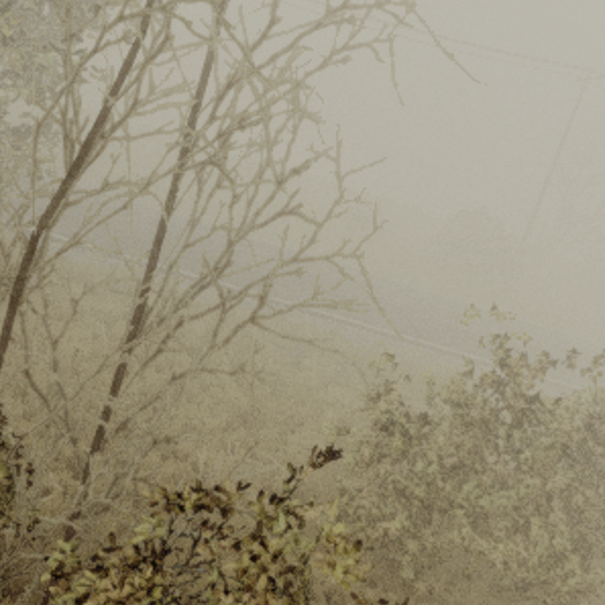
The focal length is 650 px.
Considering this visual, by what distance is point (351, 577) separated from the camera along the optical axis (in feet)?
14.0

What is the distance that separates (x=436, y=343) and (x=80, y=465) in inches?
670

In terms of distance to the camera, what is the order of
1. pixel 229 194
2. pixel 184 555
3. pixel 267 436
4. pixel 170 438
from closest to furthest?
pixel 170 438
pixel 184 555
pixel 267 436
pixel 229 194

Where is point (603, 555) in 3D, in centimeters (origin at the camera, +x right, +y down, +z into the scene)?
(466, 385, 1032)

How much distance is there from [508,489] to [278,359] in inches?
317

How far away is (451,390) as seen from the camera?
10147 mm

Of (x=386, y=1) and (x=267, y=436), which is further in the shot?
(x=267, y=436)

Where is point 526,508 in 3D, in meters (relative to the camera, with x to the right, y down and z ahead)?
(3.40, 3.08, 10.12)

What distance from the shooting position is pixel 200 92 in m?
6.21

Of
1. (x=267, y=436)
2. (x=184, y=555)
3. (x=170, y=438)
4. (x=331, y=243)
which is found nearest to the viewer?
(x=170, y=438)

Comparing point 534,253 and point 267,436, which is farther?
point 534,253

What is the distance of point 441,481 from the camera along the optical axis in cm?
991

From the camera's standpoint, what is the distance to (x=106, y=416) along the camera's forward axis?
22.1 ft

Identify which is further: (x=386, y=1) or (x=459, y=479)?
(x=459, y=479)

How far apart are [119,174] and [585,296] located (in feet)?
91.6

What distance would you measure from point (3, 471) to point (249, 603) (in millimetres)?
2428

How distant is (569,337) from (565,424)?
21596 mm

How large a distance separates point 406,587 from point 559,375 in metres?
15.1

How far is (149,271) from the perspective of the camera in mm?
6384
